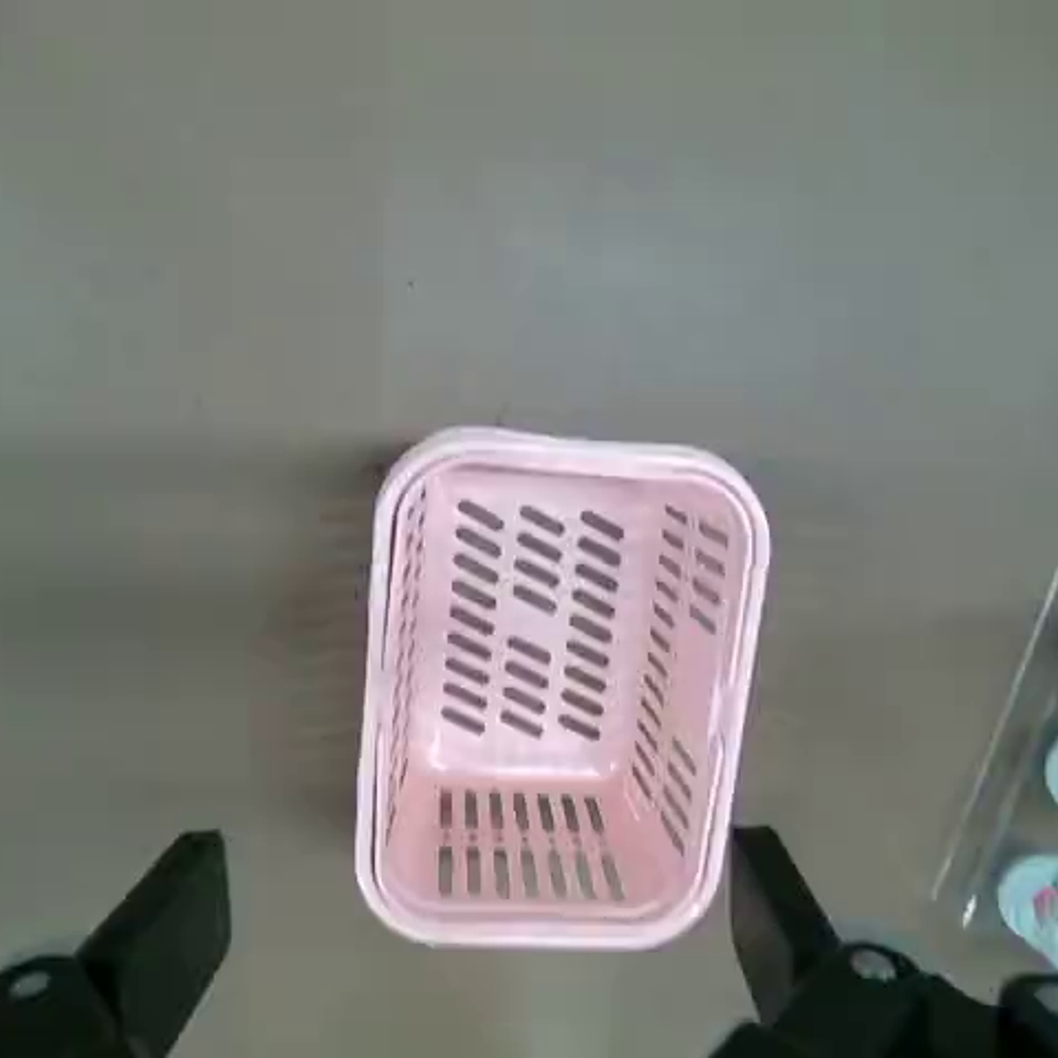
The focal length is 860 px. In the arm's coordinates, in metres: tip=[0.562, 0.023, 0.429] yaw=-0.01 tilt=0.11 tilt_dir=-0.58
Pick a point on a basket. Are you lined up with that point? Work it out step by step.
Basket: pixel (554, 686)
Going straight down, the gripper lands at: (465, 505)
Error right in the picture ≈ 0.060 m
Error up in the picture ≈ -0.129 m
Picture right, in the arm's axes = (cos(yaw), sin(yaw)) = (cos(-0.01), sin(-0.01)) = (1.000, -0.010)
Picture up, in the arm's axes = (-sin(yaw), cos(yaw)) = (0.010, 1.000)
Move = error right × picture right + error up × picture up = 0.060 × (1.000, -0.010) + (-0.129) × (0.010, 1.000) = (0.059, -0.130) m
Target = tip + move = (0.562, 0.023) + (0.059, -0.130) = (0.621, -0.107) m
Distance to move = √(0.059² + (-0.130)²) = 0.143 m
Lined up (within 0.02 m)? 0.143 ≥ 0.02, so no
